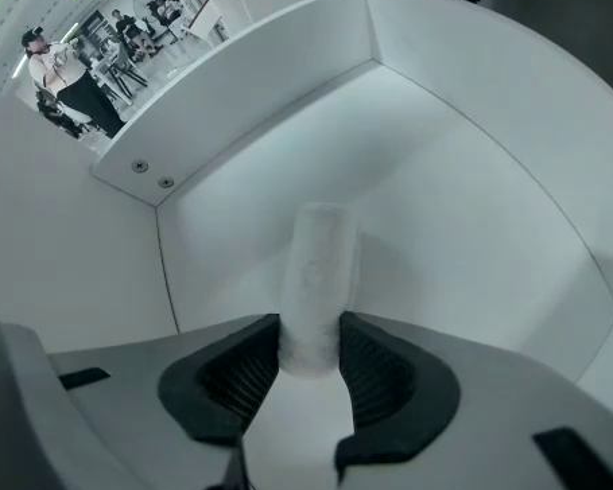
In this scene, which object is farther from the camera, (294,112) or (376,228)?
(294,112)

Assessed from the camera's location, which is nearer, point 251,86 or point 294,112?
point 251,86

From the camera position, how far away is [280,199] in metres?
0.15

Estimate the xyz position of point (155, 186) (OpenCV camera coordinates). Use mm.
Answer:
(-151, -53, 170)

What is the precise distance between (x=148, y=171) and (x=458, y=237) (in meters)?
0.25

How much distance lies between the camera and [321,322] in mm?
102

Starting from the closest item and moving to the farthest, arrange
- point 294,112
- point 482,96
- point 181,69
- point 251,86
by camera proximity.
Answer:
point 482,96 → point 251,86 → point 294,112 → point 181,69

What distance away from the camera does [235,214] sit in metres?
0.16

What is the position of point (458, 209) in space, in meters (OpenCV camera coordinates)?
(0.099, -0.020, 0.111)

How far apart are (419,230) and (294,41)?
0.17 m

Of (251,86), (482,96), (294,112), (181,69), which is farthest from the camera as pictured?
(181,69)

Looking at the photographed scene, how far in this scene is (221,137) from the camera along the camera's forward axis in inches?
6.40

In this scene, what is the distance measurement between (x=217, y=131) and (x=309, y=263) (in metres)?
0.15

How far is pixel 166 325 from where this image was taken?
0.486 feet

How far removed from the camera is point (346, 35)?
118mm

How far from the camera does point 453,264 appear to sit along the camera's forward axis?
4.33 inches

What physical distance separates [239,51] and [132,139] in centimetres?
11.0

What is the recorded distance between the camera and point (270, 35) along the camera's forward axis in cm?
10.1

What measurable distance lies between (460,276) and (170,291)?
0.22 metres

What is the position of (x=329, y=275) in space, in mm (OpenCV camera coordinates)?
(11, 15, 101)

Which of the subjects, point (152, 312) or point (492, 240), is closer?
point (492, 240)

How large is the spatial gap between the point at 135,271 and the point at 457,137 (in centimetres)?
27.5

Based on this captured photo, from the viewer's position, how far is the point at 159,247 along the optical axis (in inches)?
7.03
